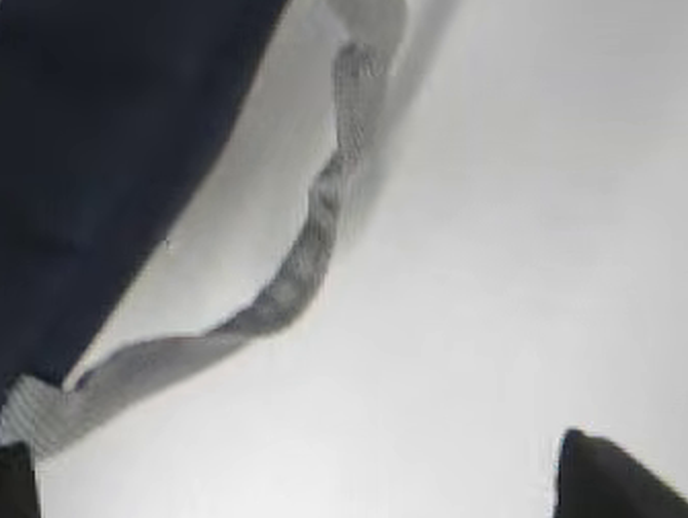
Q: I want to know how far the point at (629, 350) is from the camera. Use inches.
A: 13.2 inches
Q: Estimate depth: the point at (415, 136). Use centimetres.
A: 34.3 centimetres
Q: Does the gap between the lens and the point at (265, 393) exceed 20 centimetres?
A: yes
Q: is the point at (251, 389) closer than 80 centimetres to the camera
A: yes
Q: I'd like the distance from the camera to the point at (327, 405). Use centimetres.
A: 34.6 centimetres
